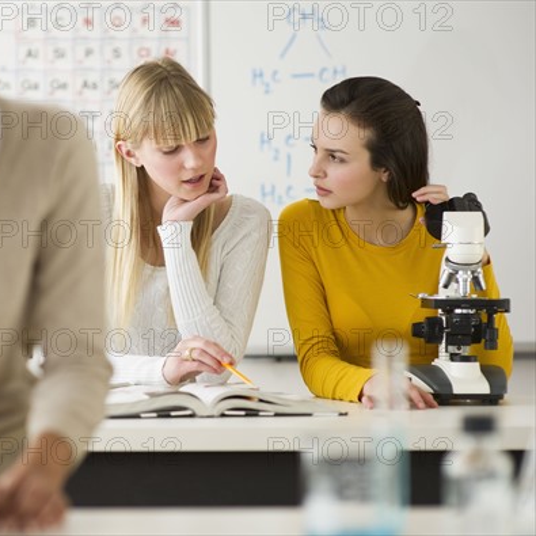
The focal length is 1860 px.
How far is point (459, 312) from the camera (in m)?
2.714
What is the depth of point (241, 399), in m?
2.609
